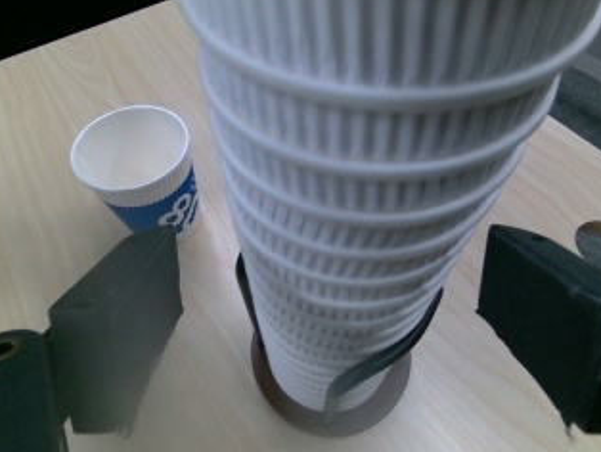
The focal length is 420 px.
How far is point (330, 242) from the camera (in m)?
0.104
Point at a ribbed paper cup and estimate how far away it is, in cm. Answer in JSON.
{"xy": [372, 39], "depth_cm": 6.1}
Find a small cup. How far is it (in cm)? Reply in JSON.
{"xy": [129, 158], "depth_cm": 31.5}
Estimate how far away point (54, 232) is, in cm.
34.9
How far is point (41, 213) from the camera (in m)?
0.360
